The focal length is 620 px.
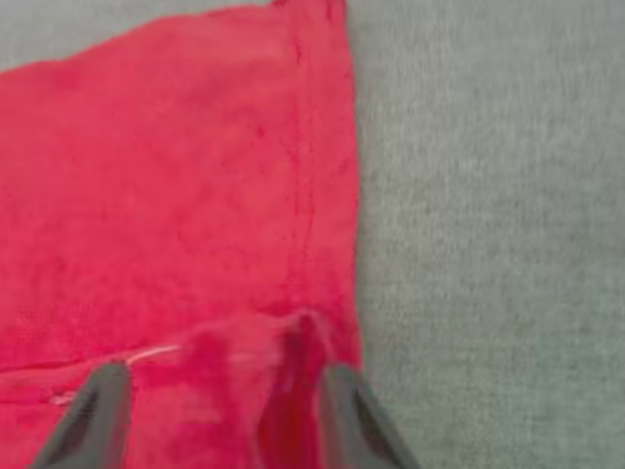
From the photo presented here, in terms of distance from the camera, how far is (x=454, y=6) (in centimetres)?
20.5

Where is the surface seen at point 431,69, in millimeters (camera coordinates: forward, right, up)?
(192, 33, 46)

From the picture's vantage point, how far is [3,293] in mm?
175

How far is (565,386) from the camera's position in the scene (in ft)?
0.454

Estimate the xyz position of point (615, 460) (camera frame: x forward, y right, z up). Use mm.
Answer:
(129, 61, -46)

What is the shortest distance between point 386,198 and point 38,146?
116 mm

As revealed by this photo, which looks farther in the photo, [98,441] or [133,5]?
[133,5]

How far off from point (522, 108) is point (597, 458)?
3.61 inches

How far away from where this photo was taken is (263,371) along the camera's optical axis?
0.144m

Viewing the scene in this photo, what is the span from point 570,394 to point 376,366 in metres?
0.041

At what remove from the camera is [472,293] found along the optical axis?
152 millimetres

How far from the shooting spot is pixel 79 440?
0.282 feet

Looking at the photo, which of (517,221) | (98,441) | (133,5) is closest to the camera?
(98,441)

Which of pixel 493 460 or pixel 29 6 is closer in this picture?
pixel 493 460

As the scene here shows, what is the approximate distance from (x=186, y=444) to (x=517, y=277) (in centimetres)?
8.7

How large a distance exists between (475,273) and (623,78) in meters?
0.067

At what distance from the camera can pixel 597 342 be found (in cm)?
14.2

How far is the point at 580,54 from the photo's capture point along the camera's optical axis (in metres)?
0.184

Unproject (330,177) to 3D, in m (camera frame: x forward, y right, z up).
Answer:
(0.172, 0.004, 0.015)

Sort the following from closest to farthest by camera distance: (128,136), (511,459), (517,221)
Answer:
(511,459) → (517,221) → (128,136)

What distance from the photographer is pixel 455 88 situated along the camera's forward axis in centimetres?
18.6

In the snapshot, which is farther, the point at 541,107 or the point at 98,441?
the point at 541,107
